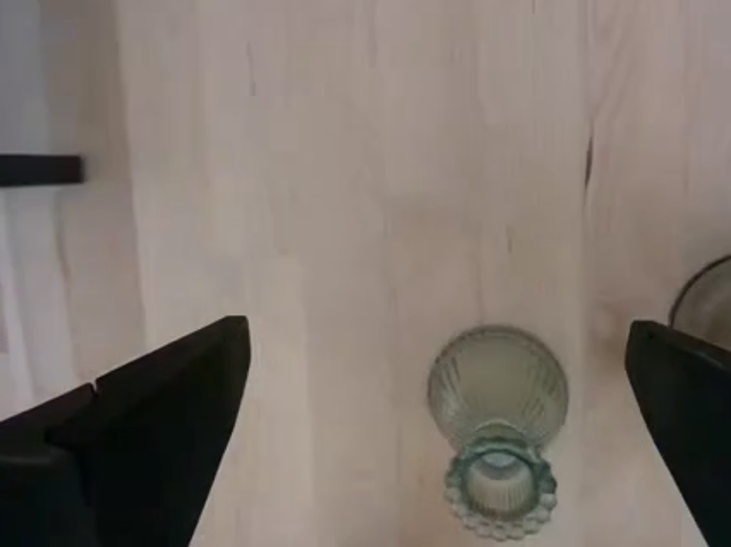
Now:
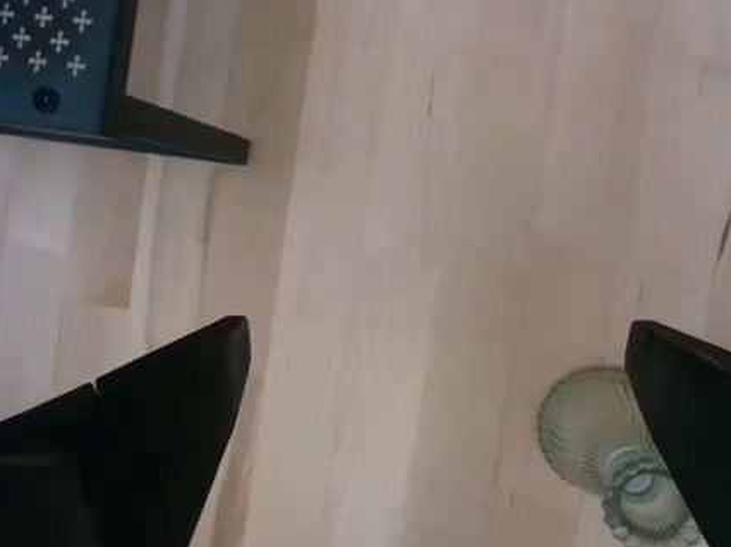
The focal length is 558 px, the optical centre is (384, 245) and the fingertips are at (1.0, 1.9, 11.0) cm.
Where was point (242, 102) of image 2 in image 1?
[65, 120]
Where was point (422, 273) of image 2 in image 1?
[279, 266]
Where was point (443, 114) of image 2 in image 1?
[268, 91]
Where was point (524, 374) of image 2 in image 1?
[405, 352]
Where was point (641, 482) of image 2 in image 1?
[496, 461]
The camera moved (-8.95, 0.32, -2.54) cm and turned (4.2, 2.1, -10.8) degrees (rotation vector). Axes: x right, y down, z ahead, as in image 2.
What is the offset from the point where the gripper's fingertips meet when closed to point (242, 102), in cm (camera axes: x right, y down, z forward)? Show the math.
Match in image 1: (65, 120)
Lens distortion: small
With the camera's turn undone = (65, 120) rotated by (-4.2, -2.1, 10.8) degrees = (69, 101)
Shift in x = 69 - 242 = -173 px
Pixels from centre = 69 - 384 = -315 px
Depth = (focal length * move right - pixels from centre * move ahead) / shift = (558 * (-8.95) - (-315) * (-2.54)) / (-173) = (-4994.1 - 800.1) / (-173) = -5794.2 / (-173) = 33.5 cm
Right of the camera = (x - centre x) * depth / focal length = (242 - 384) * 33.5 / 558 = -8.5 cm
Down from the camera = (y - centre y) * depth / focal length = (102 - 245) * 33.5 / 558 = -8.6 cm
From the fingertips = (right, down, depth) - fingertips = (-8.5, -8.6, 33.5) - (1.0, 1.9, 11.0) = (-9.5, -10.5, 22.5) cm
If I closed now, would that point be between the fingertips? no
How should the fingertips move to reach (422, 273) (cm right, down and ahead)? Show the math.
Match in image 1: (279, 266)
Lens distortion: small
With the camera's turn undone = (279, 266) rotated by (-4.2, -2.1, 10.8) degrees = (251, 285)
Shift in x = 251 - 422 = -171 px
Pixels from centre = 251 - 384 = -133 px
Depth = (focal length * move right - pixels from centre * move ahead) / shift = (558 * (-8.95) - (-133) * (-2.54)) / (-171) = (-4994.1 - 337.82) / (-171) = -5331.92 / (-171) = 31.2 cm
Right of the camera = (x - centre x) * depth / focal length = (422 - 384) * 31.2 / 558 = 2.1 cm
Down from the camera = (y - centre y) * depth / focal length = (273 - 245) * 31.2 / 558 = 1.6 cm
From the fingertips = (right, down, depth) - fingertips = (2.1, 1.6, 31.2) - (1.0, 1.9, 11.0) = (1.1, -0.3, 20.2) cm
If I closed now, would that point be between the fingertips? no
